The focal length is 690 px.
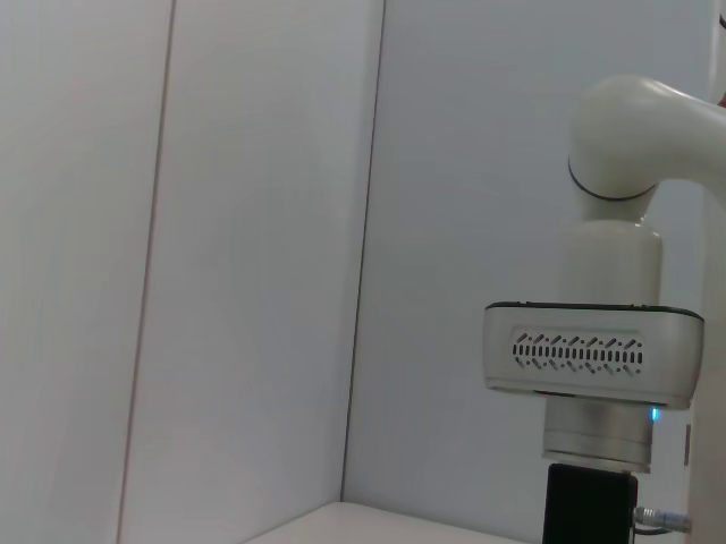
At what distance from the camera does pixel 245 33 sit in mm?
640

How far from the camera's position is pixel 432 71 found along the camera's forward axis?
2.897 feet

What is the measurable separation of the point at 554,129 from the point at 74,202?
558mm

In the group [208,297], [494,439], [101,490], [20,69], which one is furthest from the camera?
[494,439]

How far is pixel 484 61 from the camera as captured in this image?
2.810 feet

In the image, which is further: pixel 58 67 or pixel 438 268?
pixel 438 268

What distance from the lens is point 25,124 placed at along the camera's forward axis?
439mm

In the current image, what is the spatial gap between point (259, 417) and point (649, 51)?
1.928 ft

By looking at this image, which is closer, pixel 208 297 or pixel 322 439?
pixel 208 297

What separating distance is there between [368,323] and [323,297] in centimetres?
10.3

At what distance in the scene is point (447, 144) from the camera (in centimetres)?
86.6

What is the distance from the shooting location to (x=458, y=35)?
2.866 feet

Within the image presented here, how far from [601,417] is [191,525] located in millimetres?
375

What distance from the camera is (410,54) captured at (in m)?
0.897

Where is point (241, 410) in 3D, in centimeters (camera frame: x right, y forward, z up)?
(-11.1, 67.2, -13.2)

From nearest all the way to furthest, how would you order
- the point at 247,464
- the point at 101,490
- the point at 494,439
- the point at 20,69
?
1. the point at 20,69
2. the point at 101,490
3. the point at 247,464
4. the point at 494,439

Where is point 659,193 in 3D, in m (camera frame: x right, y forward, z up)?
(0.335, 0.769, 0.091)

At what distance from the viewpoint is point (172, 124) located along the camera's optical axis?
56.0cm

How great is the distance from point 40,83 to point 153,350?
218mm

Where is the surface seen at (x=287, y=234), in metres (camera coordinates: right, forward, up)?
(-0.072, 0.726, 0.043)

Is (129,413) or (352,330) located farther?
(352,330)

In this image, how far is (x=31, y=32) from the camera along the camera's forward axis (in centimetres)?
43.9

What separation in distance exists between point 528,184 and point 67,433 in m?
0.571
